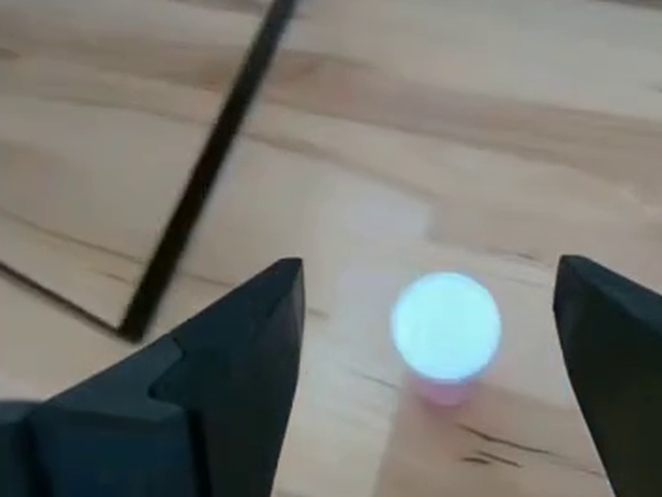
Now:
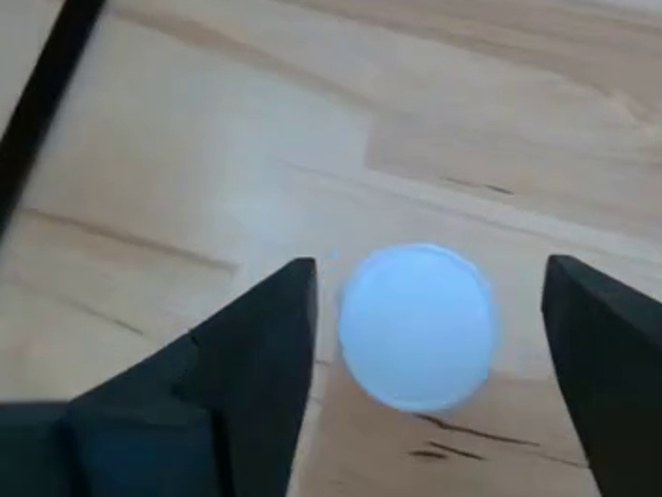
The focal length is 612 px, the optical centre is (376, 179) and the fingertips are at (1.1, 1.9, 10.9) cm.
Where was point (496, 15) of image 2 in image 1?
[528, 128]
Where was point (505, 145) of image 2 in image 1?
[535, 223]
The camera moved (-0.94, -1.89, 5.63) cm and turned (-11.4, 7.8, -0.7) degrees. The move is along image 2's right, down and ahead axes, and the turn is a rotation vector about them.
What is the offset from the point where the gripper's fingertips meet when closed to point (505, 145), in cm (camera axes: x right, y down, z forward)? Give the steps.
In image 1: (535, 223)
Lens distortion: small
With the camera's turn undone = (535, 223) rotated by (11.4, -7.8, 0.7) degrees = (449, 102)
Disparity in x = 449 - 505 = -56 px
Pixels from centre = 449 - 376 = 73 px
Depth = (focal length * move right - pixels from centre * move ahead) / disparity = (612 * (-0.94) - 73 * 5.63) / (-56) = (-575.28 - 410.99) / (-56) = -986.27 / (-56) = 17.6 cm
Right of the camera = (x - centre x) * depth / focal length = (505 - 376) * 17.6 / 612 = 3.7 cm
Down from the camera = (y - centre y) * depth / focal length = (145 - 179) * 17.6 / 612 = -1.0 cm
Offset = (right, down, depth) - fingertips = (3.7, -1.0, 17.6) - (1.1, 1.9, 10.9) = (2.6, -2.9, 6.7) cm
Is that point where the fingertips would close? no
